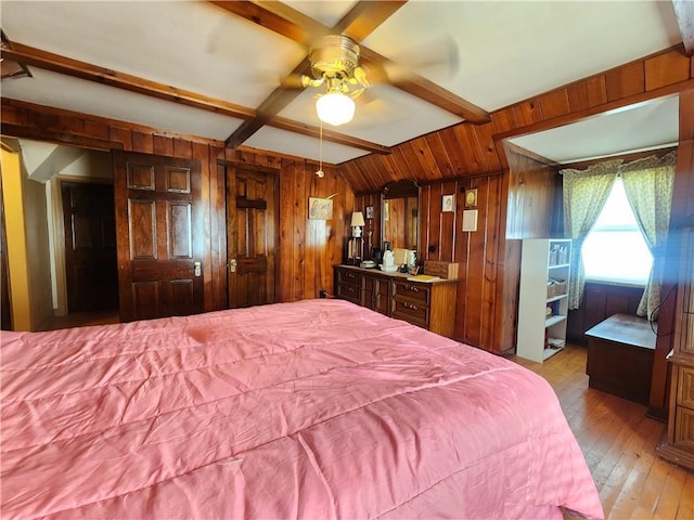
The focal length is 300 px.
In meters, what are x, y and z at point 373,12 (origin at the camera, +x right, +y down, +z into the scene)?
(0.13, -1.17, 1.40)

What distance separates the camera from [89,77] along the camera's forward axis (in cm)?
207

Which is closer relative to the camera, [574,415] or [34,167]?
[574,415]

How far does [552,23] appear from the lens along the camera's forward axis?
61.3 inches

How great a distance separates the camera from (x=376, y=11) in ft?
4.55

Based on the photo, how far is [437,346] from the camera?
150 cm

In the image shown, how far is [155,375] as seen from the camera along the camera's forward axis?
3.81 feet

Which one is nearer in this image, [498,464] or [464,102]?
[498,464]

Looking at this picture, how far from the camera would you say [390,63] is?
183 centimetres

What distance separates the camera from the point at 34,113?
2.71m

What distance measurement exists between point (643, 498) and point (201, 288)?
3901mm

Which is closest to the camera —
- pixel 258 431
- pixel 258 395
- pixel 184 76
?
pixel 258 431

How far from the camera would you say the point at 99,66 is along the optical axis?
2.04 m

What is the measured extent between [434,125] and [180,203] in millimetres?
2805

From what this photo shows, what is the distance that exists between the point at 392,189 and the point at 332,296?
1927 mm

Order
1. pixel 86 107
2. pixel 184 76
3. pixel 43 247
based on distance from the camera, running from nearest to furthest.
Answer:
pixel 184 76, pixel 86 107, pixel 43 247

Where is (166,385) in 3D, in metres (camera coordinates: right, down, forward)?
(-0.66, 0.46, 1.09)

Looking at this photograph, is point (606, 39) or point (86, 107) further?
point (86, 107)

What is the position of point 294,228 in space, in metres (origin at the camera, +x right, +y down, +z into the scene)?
(-0.76, -0.46, 4.31)

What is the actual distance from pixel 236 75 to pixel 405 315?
2.89m

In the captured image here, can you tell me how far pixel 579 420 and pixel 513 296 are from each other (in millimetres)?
1423

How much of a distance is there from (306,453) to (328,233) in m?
4.04

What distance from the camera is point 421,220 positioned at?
3980mm
